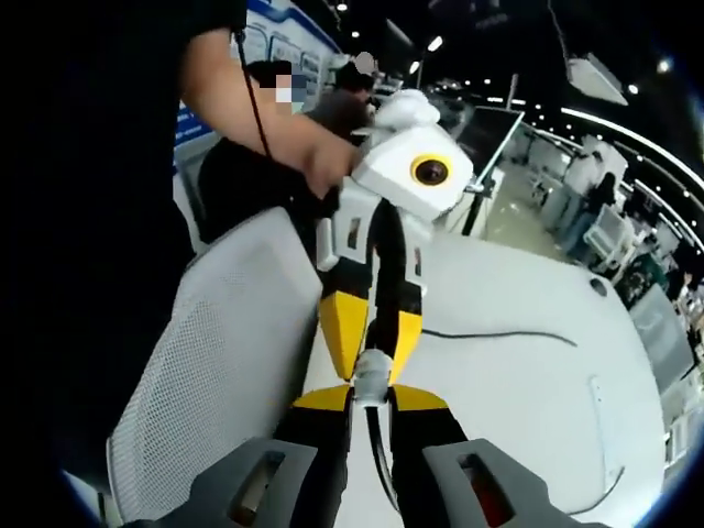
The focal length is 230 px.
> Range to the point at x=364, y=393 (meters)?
0.10 m
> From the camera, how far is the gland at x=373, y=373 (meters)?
0.11 m
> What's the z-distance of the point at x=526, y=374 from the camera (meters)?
0.30 m
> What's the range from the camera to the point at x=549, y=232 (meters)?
2.72 m
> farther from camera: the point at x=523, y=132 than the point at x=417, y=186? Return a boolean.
true
